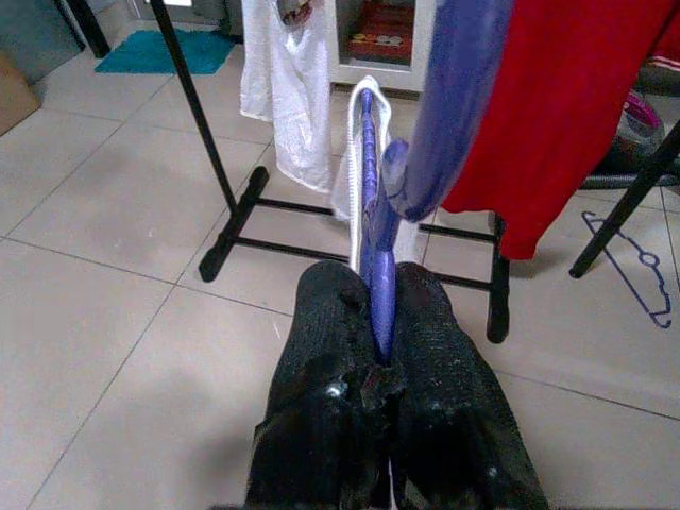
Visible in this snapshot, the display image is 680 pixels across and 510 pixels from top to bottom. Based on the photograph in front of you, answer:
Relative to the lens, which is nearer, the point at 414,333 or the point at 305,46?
the point at 414,333

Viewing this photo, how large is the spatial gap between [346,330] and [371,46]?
130.4 centimetres

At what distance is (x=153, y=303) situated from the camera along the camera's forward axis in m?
0.969

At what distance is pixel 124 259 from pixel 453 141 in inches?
44.37

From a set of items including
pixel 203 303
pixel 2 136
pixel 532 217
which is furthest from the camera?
pixel 2 136

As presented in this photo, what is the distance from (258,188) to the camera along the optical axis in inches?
43.99

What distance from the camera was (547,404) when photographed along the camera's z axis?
0.788m

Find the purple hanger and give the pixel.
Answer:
[367, 191]

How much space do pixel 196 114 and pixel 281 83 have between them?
250 mm

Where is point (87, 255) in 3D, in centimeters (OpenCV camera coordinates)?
(-63.2, 0.9, 106.7)

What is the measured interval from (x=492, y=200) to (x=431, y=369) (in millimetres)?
764

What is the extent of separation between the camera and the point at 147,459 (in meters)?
0.781

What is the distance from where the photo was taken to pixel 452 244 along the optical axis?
1018 mm

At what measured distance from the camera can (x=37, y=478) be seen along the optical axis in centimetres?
77.9

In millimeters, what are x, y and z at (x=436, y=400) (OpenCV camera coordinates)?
(13, 20, 58)

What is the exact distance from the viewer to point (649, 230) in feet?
3.319

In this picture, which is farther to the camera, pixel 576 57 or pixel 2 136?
pixel 2 136

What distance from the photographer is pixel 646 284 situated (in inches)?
36.38
